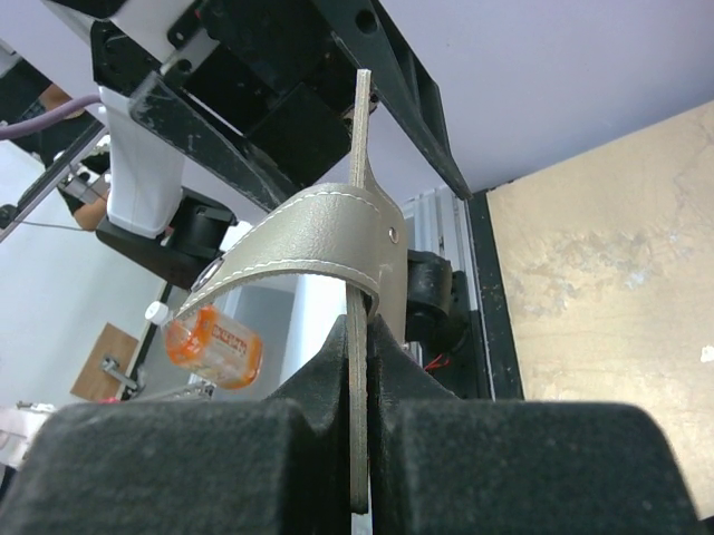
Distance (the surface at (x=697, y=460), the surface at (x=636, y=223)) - 27.5 centimetres
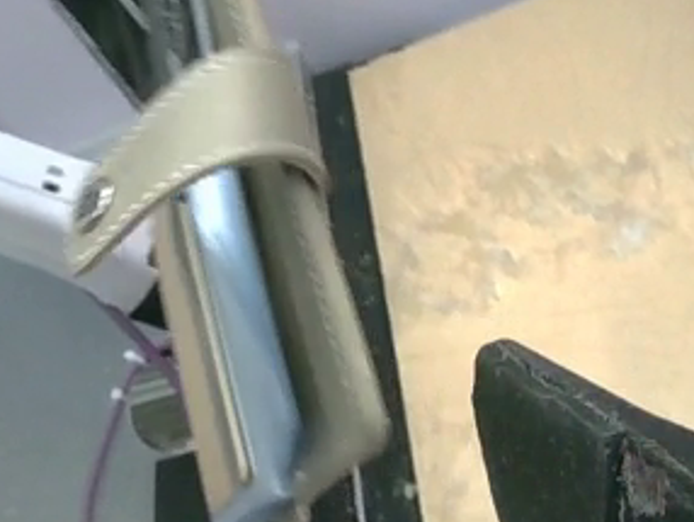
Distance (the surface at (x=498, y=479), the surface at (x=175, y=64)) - 10.0 centimetres
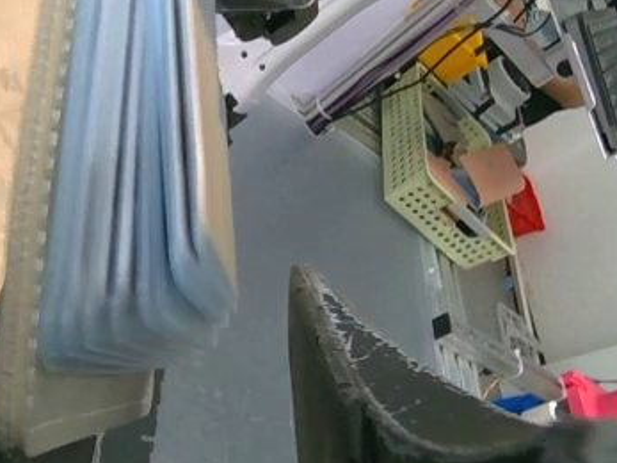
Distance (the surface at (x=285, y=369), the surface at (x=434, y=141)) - 54.7 centimetres
